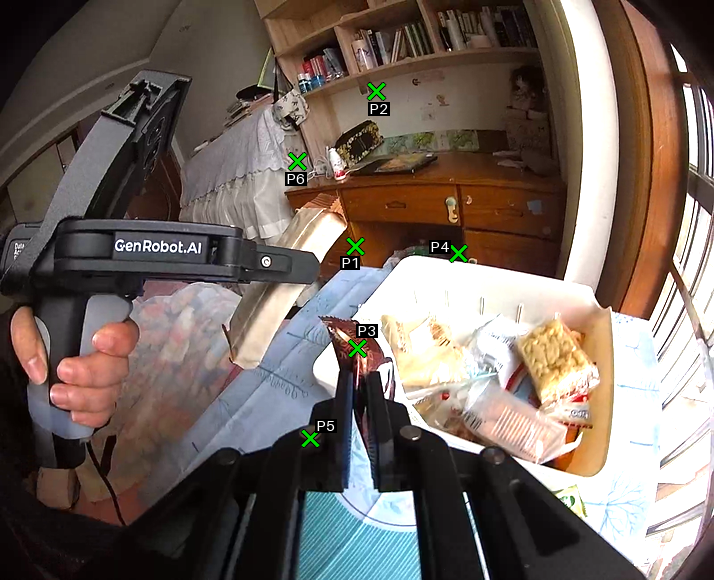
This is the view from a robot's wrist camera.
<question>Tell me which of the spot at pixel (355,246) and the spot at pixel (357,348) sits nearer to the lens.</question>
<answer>Between the spot at pixel (355,246) and the spot at pixel (357,348), the one more in the foreground is the spot at pixel (357,348).</answer>
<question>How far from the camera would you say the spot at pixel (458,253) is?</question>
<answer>Measured from the camera, the spot at pixel (458,253) is 1309 millimeters away.</answer>
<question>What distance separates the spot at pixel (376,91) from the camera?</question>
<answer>The spot at pixel (376,91) lies at roughly 1100 millimeters from the camera.</answer>
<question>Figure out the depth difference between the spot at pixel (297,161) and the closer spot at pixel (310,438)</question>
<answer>Subtracting the depth of the spot at pixel (310,438) from that of the spot at pixel (297,161) gives 1224 millimeters.</answer>
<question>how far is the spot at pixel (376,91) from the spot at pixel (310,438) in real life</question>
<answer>Measured point to point, the spot at pixel (310,438) and the spot at pixel (376,91) are 1559 millimeters apart.</answer>
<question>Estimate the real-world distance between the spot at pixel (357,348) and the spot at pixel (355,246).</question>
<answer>distance from the spot at pixel (357,348) to the spot at pixel (355,246) is roughly 1130 millimeters</answer>
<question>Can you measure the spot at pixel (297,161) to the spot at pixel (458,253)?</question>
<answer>The distance from the spot at pixel (297,161) to the spot at pixel (458,253) is 981 millimeters.</answer>
